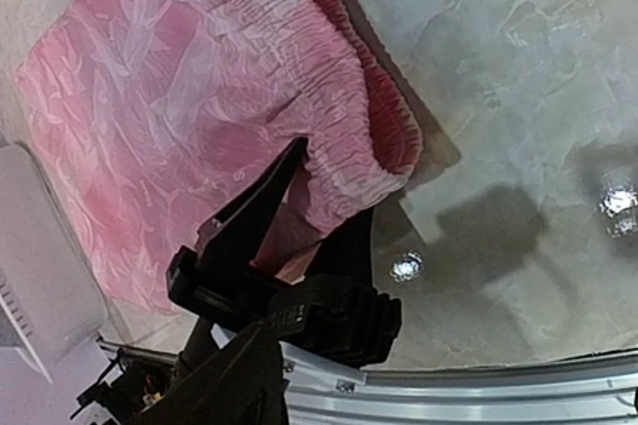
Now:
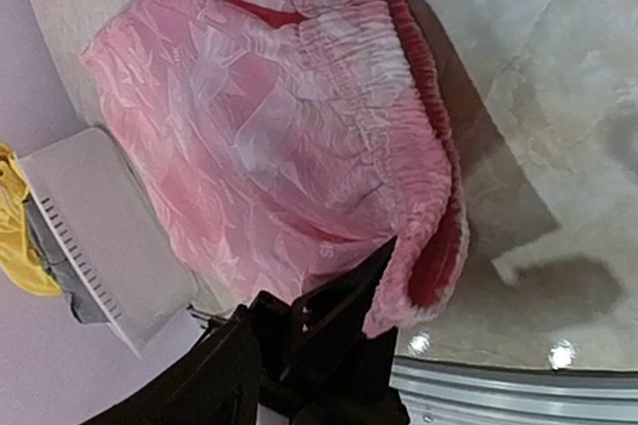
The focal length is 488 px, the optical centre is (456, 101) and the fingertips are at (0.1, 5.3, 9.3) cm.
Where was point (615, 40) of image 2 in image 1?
[483, 50]
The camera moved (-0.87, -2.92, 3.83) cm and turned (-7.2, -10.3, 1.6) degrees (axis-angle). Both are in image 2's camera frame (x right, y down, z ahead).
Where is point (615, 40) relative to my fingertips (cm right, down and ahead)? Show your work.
Same point in image 1: (483, 50)
Lens distortion: small
With the camera's turn undone = (483, 50) rotated by (7.2, 10.3, -1.6) degrees = (572, -18)
Parallax in y = -18 - 40 = -58 px
Pixels from centre = -18 - 101 = -119 px
Depth = (focal length * move down - pixels from centre * move ahead) / parallax = (488 * (-2.92) - (-119) * 3.83) / (-58) = (-1424.96 - (-455.77)) / (-58) = -969.19 / (-58) = 16.7 cm
Right of the camera ~ 5.7 cm
Down from the camera ~ -2.1 cm
Offset = (right, down, depth) - fingertips = (5.7, -2.1, 16.7) - (0.1, 5.3, 9.3) = (5.6, -7.4, 7.4) cm
Is that point where the fingertips would close? no
